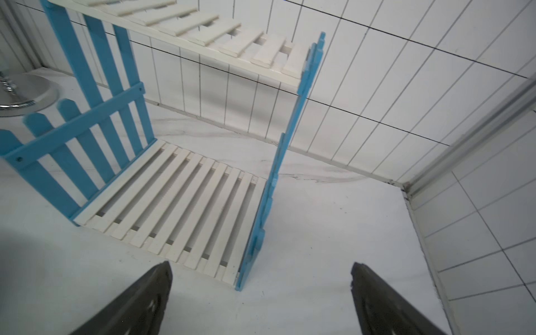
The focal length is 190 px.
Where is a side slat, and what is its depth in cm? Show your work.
Position in the image: (237, 254)
Edges: (227, 283), (261, 178)
Size in the image = √((261 - 227)² + (283 - 178)²) = 110 px
Actual size ≈ 20.4 cm
Distance from the camera = focal length × actual size / size in the image = 190 × 20.4 / 110 = 35.2 cm
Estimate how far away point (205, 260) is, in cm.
31.5
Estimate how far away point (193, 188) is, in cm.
38.8
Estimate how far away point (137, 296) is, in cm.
7.0
